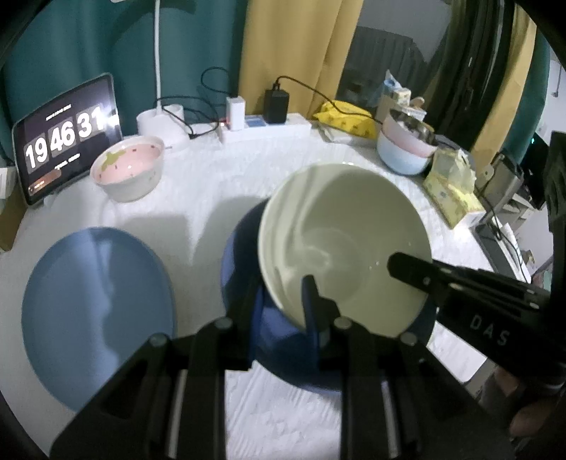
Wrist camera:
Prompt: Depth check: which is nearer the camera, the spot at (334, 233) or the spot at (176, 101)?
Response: the spot at (334, 233)

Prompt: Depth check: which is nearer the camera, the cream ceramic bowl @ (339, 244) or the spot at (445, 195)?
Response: the cream ceramic bowl @ (339, 244)

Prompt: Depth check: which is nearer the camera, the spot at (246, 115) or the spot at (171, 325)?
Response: the spot at (171, 325)

